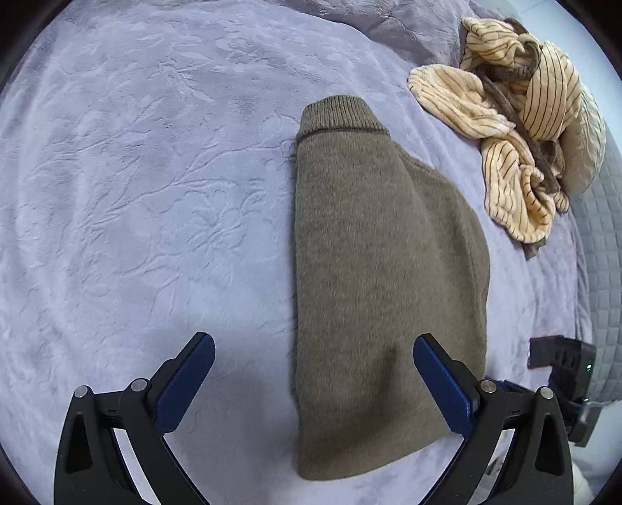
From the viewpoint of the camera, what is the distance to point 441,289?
0.516 feet

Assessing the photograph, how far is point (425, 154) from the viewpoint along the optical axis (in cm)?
25.1

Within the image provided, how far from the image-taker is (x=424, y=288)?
0.140 m

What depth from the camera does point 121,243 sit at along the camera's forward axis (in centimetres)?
12.4

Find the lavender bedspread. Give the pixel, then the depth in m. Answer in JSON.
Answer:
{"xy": [155, 187], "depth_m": 0.136}

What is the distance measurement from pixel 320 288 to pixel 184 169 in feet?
0.416

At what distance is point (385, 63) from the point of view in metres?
0.274

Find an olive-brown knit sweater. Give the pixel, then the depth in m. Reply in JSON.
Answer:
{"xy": [385, 280], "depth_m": 0.131}

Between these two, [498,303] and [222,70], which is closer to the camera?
[222,70]

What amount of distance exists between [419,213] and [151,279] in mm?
178

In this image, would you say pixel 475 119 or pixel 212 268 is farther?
pixel 475 119

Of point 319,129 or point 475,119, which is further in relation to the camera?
point 475,119

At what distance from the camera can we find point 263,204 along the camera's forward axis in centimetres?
16.7

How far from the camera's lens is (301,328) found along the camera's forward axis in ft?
0.472

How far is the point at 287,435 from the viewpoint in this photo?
5.84 inches

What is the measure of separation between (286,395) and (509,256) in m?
0.418

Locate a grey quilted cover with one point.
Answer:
(598, 272)

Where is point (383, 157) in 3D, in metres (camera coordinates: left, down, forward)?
(-0.044, -0.067, 0.135)

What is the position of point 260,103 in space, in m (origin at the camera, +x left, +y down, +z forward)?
(0.046, -0.141, 0.172)

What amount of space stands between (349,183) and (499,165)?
407 millimetres
